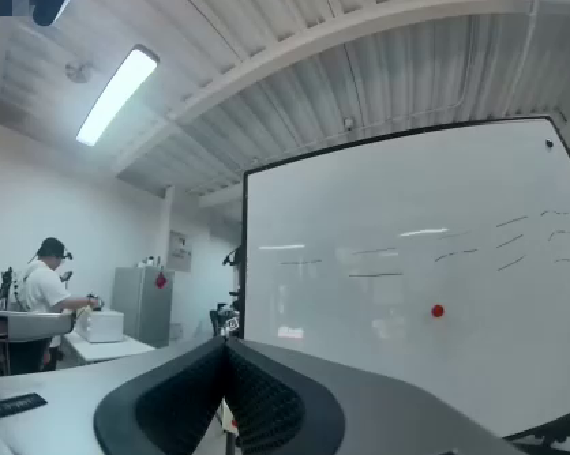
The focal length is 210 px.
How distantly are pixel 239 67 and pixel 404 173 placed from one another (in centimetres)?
166.0

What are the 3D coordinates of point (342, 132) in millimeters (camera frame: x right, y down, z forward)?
(759, -1170, 2532)

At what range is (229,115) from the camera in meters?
2.082

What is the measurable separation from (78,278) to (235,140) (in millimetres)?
2733

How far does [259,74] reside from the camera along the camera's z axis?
1.465 metres

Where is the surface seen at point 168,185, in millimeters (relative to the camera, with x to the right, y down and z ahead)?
(-2038, -770, 3238)

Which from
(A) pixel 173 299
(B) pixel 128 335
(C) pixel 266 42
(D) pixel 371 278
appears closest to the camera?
(D) pixel 371 278

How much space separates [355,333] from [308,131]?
7.938 feet

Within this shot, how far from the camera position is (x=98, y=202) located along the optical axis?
2119 millimetres

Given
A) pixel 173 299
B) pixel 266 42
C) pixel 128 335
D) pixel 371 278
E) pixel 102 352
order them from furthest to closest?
pixel 173 299
pixel 128 335
pixel 266 42
pixel 102 352
pixel 371 278

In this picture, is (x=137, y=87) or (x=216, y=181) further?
(x=216, y=181)

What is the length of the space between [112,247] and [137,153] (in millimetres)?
1386

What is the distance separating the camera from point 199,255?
354.5 cm

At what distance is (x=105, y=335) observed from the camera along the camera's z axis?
4.212ft

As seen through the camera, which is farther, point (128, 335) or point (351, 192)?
point (128, 335)

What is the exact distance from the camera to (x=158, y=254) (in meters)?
2.880

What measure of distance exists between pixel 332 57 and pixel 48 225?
358.0 centimetres

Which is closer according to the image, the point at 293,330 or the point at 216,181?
the point at 293,330

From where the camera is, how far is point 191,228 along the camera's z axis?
3474mm

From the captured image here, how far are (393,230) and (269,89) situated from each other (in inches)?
73.98

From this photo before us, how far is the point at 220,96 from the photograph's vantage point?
1.596 metres

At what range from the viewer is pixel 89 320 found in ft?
3.908

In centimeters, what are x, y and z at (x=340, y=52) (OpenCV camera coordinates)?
(56.9, -151.6, 155.4)
